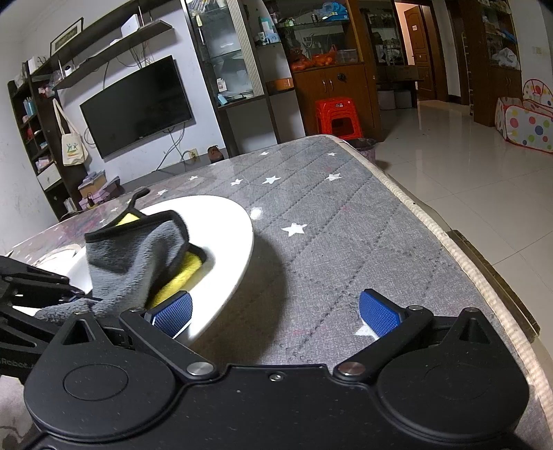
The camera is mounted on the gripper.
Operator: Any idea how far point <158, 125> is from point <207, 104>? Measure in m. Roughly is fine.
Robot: Roughly 0.5 m in a straight line.
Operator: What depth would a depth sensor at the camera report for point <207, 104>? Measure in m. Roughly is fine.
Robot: The depth is 2.0 m.
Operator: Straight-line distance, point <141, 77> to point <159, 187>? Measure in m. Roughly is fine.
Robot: Roughly 2.0 m in a straight line.
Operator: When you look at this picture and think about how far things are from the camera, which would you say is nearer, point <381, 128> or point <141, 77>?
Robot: The nearer one is point <141, 77>.
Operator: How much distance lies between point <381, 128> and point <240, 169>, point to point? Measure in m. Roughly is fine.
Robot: I get 2.2 m.
